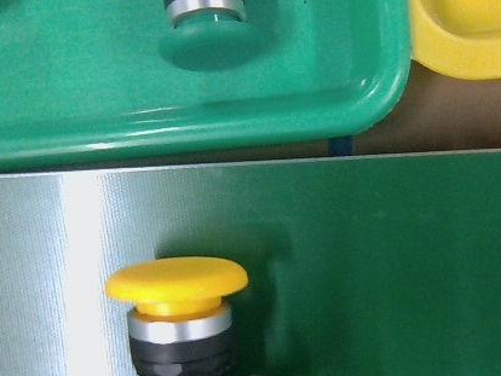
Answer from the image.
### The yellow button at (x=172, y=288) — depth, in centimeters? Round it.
15 cm

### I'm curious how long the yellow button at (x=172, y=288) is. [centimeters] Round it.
4 cm

